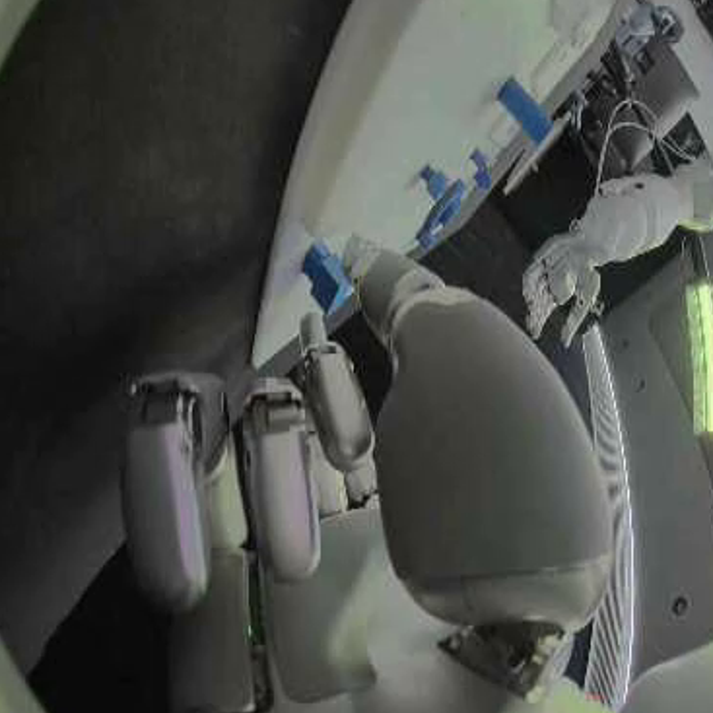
From the surface at [169, 348], how far is the surface at [218, 352]? In meters, please.
Answer:
0.037 m.
Depth of the surface at [321, 276] minus depth of the surface at [169, 348]? In meters, please.
Answer:
0.028 m.
please estimate depth for the surface at [230, 307]
In meters, please.
Answer:
0.117 m.
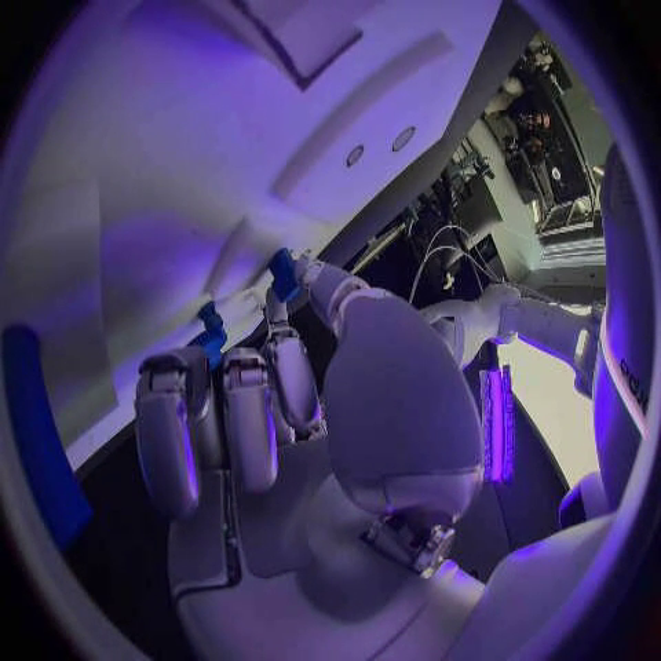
From the surface at [428, 280], how far is the surface at [200, 241]? In meters, please.
Answer:
2.398 m.
please estimate depth for the surface at [255, 178]
In meters, please.
Answer:
0.065 m.
